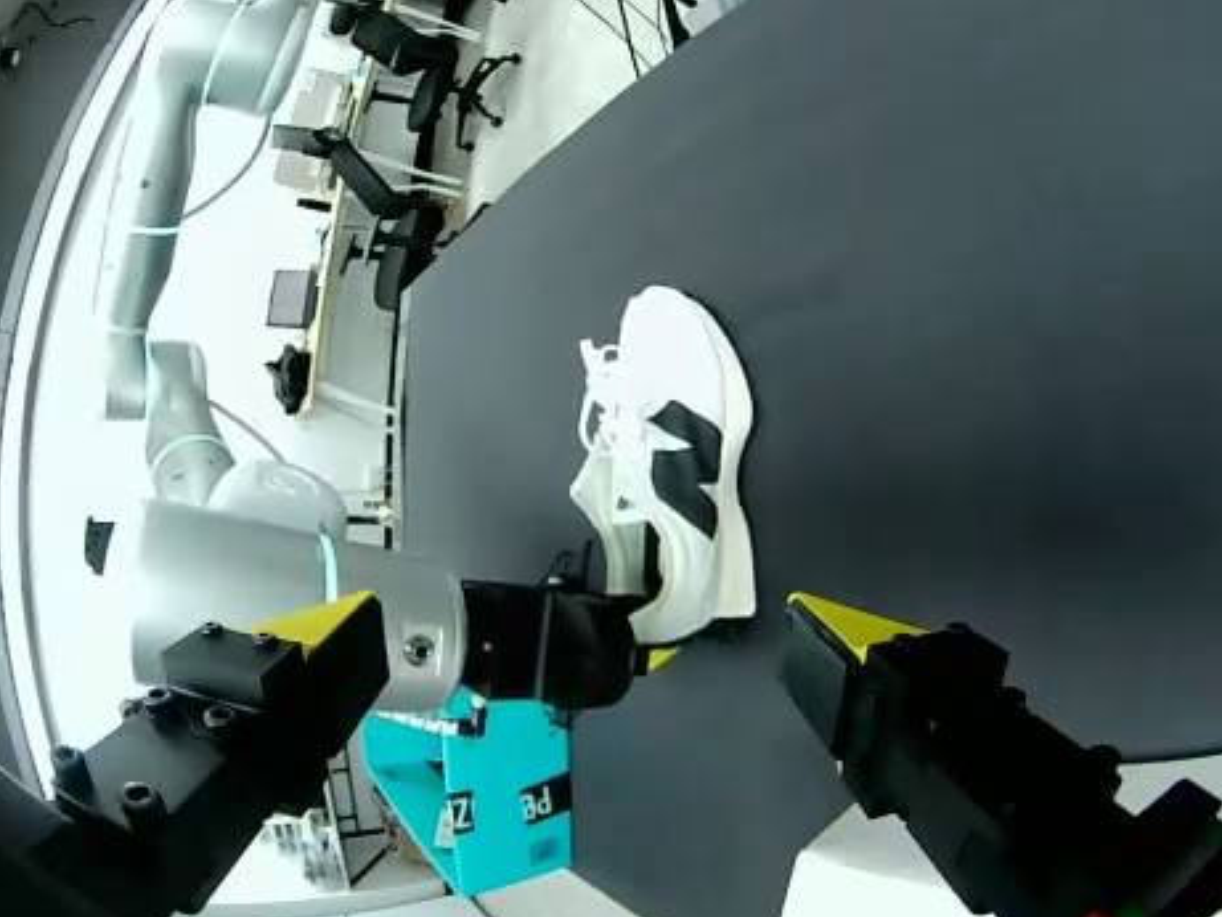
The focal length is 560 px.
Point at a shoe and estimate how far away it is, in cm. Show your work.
Position in the image: (664, 412)
Opposite edges: (584, 466), (737, 464)
Apparent size = √((737 - 584)² + (466 - 464)²) = 153 px
Physical size ≈ 12.0 cm
Depth = focal length × physical size / apparent size = 560 × 12.0 / 153 = 43.9 cm
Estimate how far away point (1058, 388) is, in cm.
23.8
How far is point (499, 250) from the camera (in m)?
0.842
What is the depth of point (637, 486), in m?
0.413
